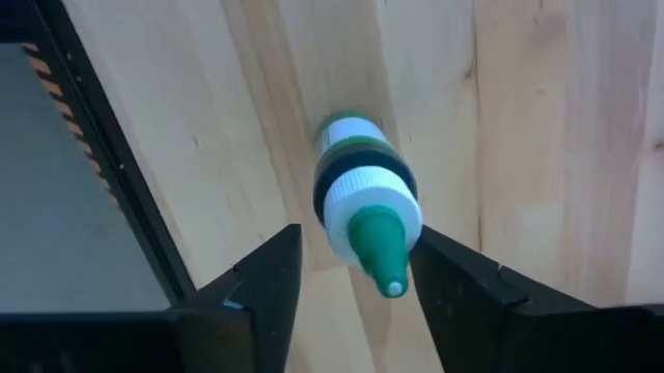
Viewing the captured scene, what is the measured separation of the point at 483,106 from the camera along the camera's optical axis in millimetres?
177

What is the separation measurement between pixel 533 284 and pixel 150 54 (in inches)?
7.17

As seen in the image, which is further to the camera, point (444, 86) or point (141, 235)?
point (141, 235)

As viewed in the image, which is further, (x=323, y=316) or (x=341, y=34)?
(x=323, y=316)

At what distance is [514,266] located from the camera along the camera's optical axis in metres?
0.214

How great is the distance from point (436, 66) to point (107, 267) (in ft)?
0.735

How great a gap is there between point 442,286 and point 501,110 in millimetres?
131

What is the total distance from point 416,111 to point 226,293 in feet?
0.472

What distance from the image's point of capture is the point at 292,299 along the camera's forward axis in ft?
0.291

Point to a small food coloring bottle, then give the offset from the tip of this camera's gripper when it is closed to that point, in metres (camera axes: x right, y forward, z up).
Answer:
[365,211], offset (-0.002, -0.025, 0.012)

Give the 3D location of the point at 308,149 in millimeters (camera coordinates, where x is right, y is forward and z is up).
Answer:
(-12, 183, 20)

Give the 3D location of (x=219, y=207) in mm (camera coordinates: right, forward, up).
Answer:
(-65, 194, -12)

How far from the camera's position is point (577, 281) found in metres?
0.219

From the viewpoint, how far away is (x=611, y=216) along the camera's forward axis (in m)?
0.202

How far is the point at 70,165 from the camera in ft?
0.598

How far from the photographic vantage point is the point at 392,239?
77mm

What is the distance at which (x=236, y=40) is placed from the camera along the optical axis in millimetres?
163

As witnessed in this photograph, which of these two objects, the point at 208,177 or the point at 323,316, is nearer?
the point at 208,177
